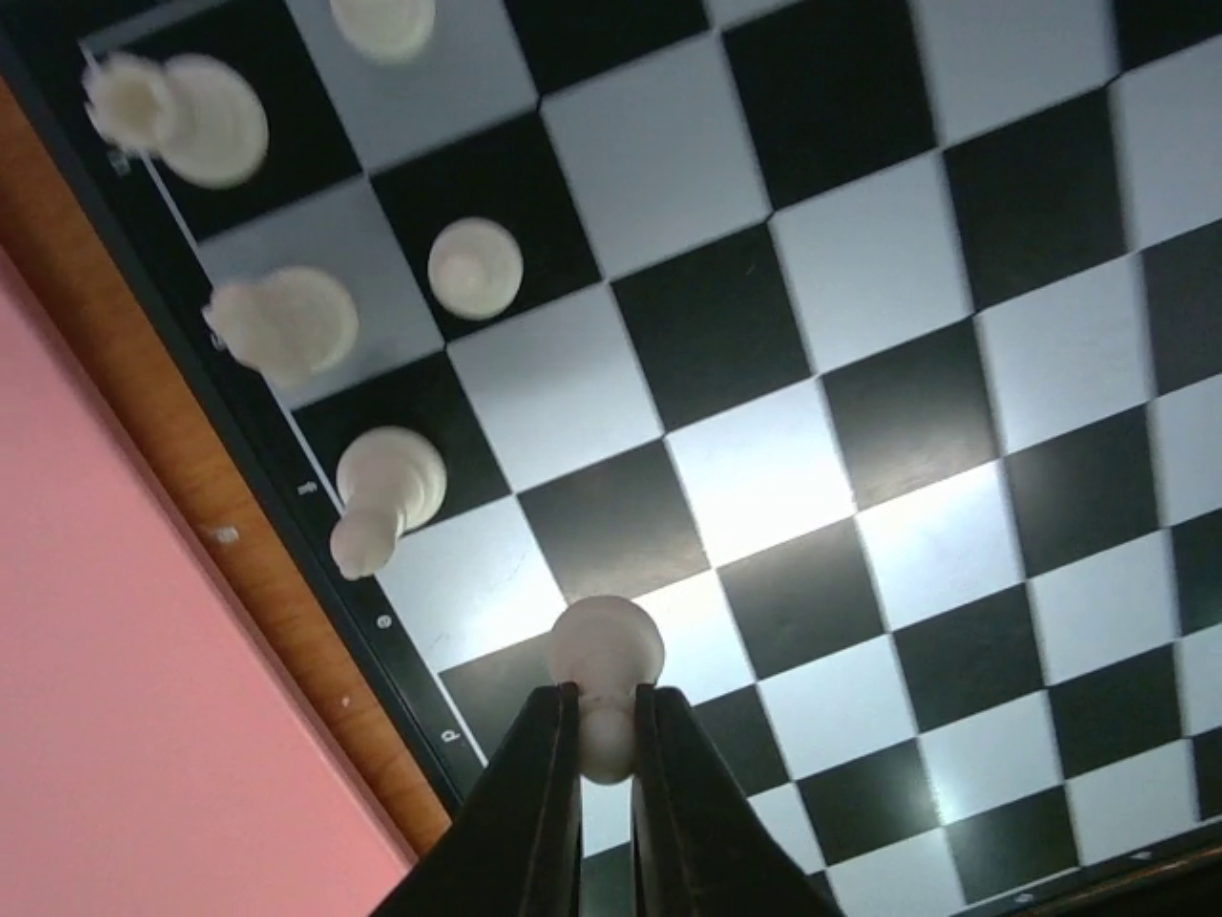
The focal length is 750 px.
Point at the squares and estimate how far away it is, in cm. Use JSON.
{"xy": [764, 480], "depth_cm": 15.0}
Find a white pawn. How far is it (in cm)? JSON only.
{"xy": [608, 673], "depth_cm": 9.4}
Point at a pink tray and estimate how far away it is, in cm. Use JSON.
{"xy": [115, 709], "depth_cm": 17.0}
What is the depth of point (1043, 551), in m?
0.162
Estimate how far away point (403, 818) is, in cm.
19.2
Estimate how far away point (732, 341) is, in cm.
14.0
